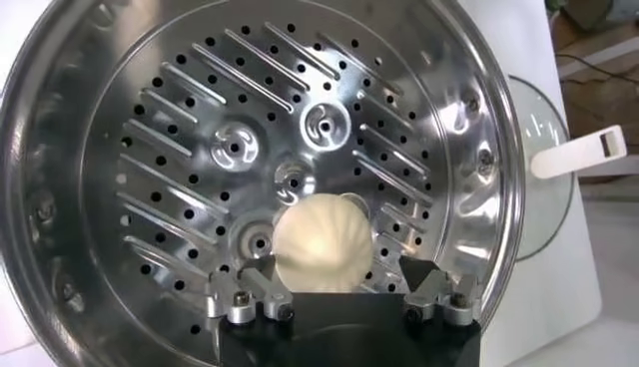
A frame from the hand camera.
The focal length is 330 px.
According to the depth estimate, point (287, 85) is 256 millimetres from the camera.
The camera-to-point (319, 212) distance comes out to 227 millimetres.
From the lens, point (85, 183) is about 203 millimetres away.
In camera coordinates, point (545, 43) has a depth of 551 millimetres.
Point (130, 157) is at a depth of 223 millimetres.
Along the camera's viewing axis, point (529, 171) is 515 millimetres out.
